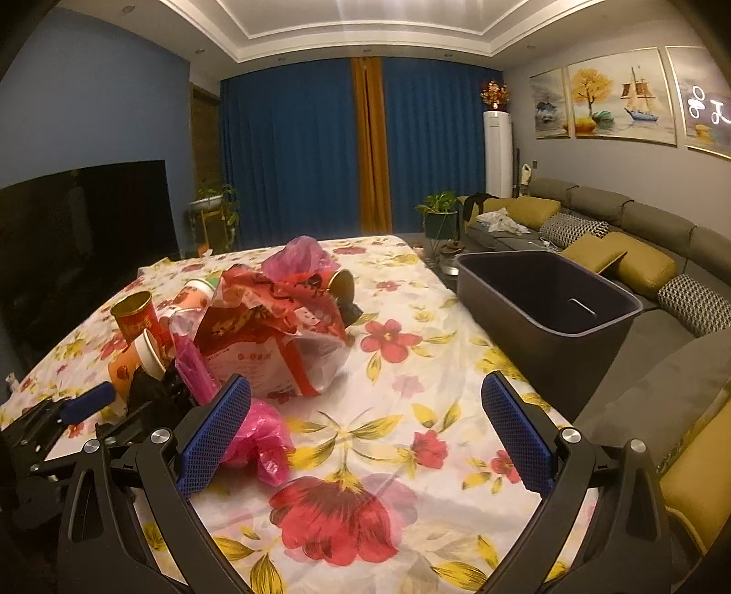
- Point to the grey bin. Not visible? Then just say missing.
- <544, 306>
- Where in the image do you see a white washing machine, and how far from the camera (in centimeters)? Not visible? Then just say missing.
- missing
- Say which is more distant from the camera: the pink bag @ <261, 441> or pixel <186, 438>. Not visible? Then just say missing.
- The pink bag @ <261, 441>.
